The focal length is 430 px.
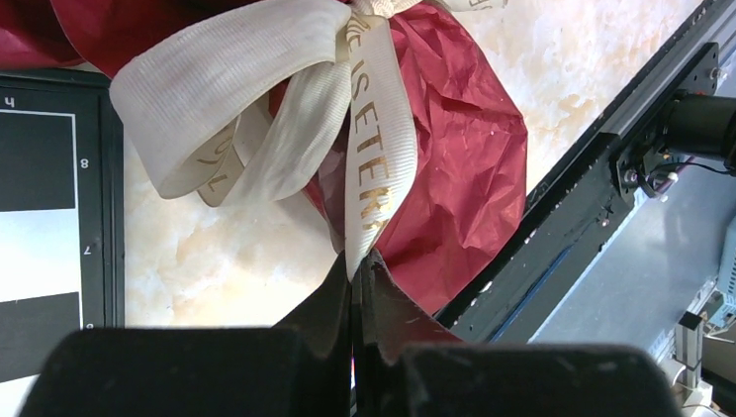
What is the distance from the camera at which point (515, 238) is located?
39.2 centimetres

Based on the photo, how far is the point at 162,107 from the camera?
98mm

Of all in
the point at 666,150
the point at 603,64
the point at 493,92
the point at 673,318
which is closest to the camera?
the point at 493,92

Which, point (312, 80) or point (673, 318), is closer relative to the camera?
point (312, 80)

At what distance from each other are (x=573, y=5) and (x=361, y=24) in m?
0.268

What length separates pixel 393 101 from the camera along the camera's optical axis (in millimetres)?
122

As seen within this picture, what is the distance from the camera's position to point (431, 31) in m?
0.178

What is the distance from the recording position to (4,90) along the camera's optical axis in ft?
0.449

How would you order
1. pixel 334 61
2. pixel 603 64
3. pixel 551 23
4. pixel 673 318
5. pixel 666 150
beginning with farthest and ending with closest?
pixel 673 318
pixel 666 150
pixel 603 64
pixel 551 23
pixel 334 61

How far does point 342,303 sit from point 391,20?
0.373ft

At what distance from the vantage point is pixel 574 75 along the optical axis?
1.164ft

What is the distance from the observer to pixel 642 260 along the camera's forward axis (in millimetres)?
571

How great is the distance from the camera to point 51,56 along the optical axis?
14.4 centimetres

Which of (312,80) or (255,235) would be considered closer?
(312,80)

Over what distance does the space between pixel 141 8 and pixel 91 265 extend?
0.102 metres

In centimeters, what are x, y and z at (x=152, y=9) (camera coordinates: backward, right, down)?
(-13.5, -7.0, -6.4)

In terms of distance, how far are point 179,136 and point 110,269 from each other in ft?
0.351

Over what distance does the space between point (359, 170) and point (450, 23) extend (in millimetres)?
100

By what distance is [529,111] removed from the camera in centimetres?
33.5

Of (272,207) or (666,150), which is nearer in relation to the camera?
(272,207)

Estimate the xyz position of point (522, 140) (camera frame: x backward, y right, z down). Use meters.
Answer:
(-0.238, 0.086, -0.038)

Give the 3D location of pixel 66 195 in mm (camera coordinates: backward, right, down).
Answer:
(-157, -113, -5)

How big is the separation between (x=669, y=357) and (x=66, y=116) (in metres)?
1.008
